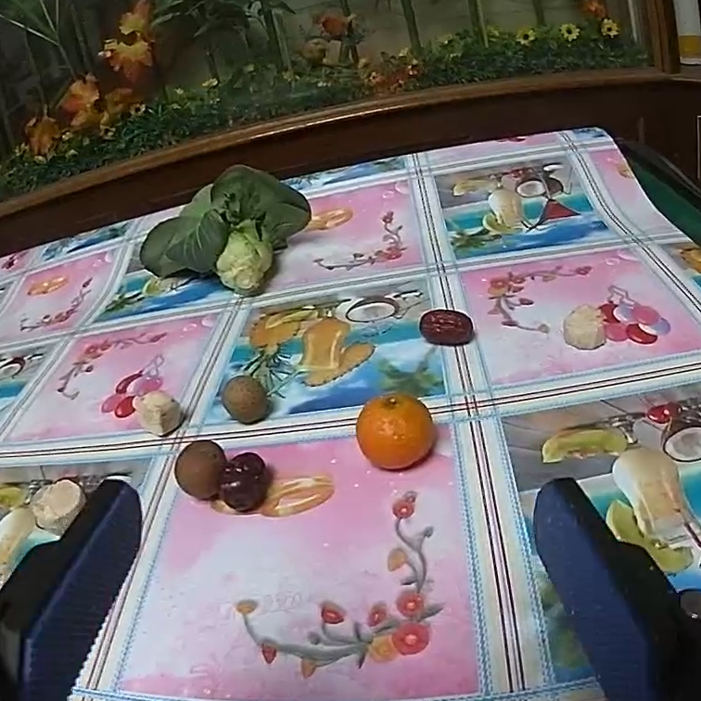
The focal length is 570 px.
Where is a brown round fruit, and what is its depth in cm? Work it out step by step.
Position in the image: (199, 463)
Edge pixels: (191, 496), (206, 440)
Apparent size = √((206 − 191)² + (496 − 440)²) = 58 px
True size ≈ 2.4 cm
Depth = focal length × true size ÷ apparent size = 570 × 2.4 ÷ 58 = 23.6 cm
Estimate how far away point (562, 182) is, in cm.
43.5
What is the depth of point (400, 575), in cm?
18.5
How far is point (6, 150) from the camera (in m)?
1.302
